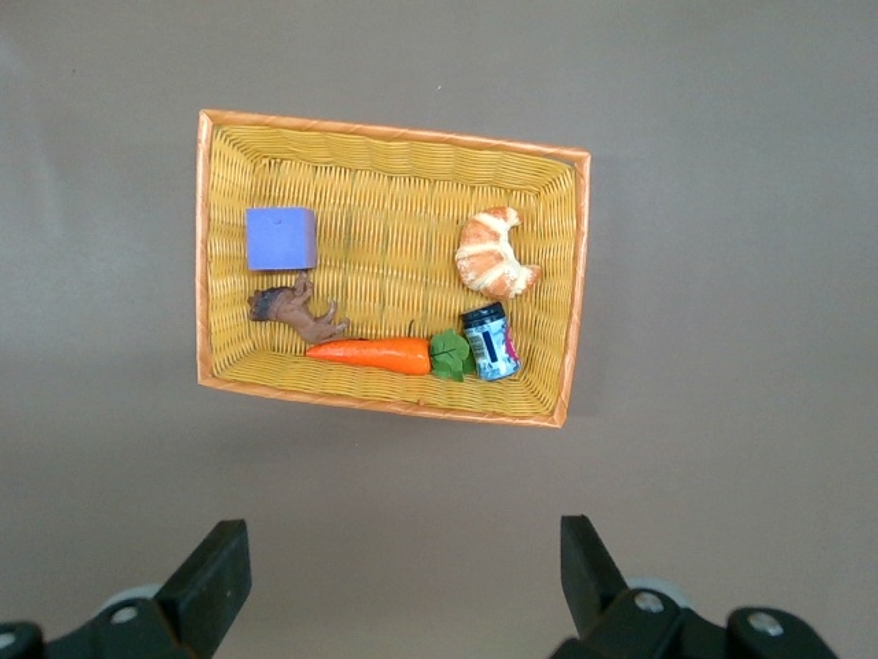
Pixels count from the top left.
Input: If both sat the same distance from one lamp, which of the yellow basket near (x=391, y=192) or the purple block near (x=281, y=234) would cast the smaller shadow?
Output: The purple block
Input: If you rescaled a life-size picture of the purple block near (x=281, y=234) to the real size of the yellow basket near (x=391, y=192), would it get smaller?
Output: No
Input: Suppose the purple block near (x=281, y=234) gets bumped leftward in the photo. Does that move it toward the centre?
Output: No
Input: If the camera pans left, will the brown animal toy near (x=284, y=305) drift toward the middle of the frame?
Output: Yes
